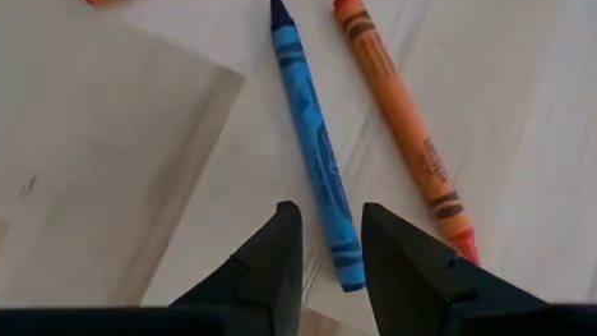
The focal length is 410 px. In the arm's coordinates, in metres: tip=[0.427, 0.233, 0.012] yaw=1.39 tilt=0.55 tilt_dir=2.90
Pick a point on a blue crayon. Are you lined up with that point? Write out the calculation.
Blue crayon: at (316, 150)
Going straight down, the gripper lands at: (335, 220)
Error right in the image ≈ -0.006 m
Error up in the image ≈ 0.019 m
Image right, in the arm's axes = (cos(yaw), sin(yaw)) = (cos(1.39), sin(1.39)) = (0.180, 0.984)
Image up, in the arm's axes = (-sin(yaw), cos(yaw)) = (-0.984, 0.180)
Move = error right · image right + error up · image up = -0.006 · (0.180, 0.984) + 0.019 · (-0.984, 0.180) = (-0.020, -0.002) m
Target = tip + move = (0.427, 0.233) + (-0.020, -0.002) = (0.407, 0.231) m
Length of the move = √((-0.020)² + (-0.002)²) = 0.02010 m
Lined up (within 0.02 m)? 0.02010 ≥ 0.02, so no
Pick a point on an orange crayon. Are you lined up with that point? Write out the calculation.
Orange crayon: at (406, 125)
Going straight down, the gripper lands at: (335, 220)
Error right in the image ≈ 0.021 m
Error up in the image ≈ 0.027 m
Image right, in the arm's axes = (cos(yaw), sin(yaw)) = (cos(1.39), sin(1.39)) = (0.180, 0.984)
Image up, in the arm's axes = (-sin(yaw), cos(yaw)) = (-0.984, 0.180)
Move = error right · image right + error up · image up = 0.021 · (0.180, 0.984) + 0.027 · (-0.984, 0.180) = (-0.023, 0.026) m
Target = tip + move = (0.427, 0.233) + (-0.023, 0.026) = (0.404, 0.259) m
Length of the move = √((-0.023)² + 0.026²) = 0.035 m
Lined up (within 0.02 m)? 0.035 ≥ 0.02, so no
